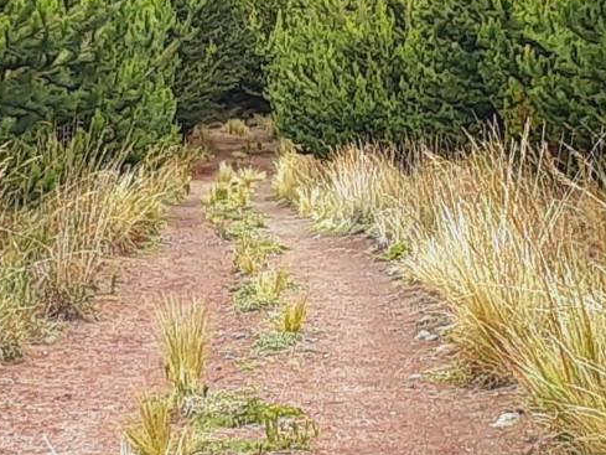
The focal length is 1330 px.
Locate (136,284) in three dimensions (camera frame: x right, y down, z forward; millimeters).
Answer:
(-1485, 511, 11889)

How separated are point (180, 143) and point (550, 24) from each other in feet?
46.2

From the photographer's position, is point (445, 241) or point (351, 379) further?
point (445, 241)

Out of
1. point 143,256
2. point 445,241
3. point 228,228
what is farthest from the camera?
point 228,228

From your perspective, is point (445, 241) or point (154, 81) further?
point (154, 81)

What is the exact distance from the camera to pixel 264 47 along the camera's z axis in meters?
30.7

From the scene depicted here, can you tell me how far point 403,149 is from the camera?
17.5m

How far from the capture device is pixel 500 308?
7.39m

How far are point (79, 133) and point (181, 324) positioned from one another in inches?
220

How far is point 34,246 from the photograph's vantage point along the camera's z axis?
1029 cm

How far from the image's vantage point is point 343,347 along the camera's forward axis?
28.8ft

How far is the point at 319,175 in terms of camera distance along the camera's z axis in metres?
22.7

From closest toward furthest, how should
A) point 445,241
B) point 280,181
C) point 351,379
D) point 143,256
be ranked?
point 351,379, point 445,241, point 143,256, point 280,181

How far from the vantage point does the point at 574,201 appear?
962 centimetres

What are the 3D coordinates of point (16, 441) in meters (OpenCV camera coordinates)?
(-1.35, 1.01, 6.24)

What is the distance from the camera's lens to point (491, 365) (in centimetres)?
736

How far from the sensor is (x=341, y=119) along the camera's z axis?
19649 millimetres

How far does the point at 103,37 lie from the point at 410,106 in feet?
14.4

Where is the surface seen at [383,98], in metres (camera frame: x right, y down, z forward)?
(1.03, -1.64, 17.11)

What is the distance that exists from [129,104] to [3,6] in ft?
17.0

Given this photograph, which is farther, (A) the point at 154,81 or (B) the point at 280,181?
(B) the point at 280,181

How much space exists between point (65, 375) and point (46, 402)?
0.75 metres

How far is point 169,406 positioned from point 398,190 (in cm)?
934
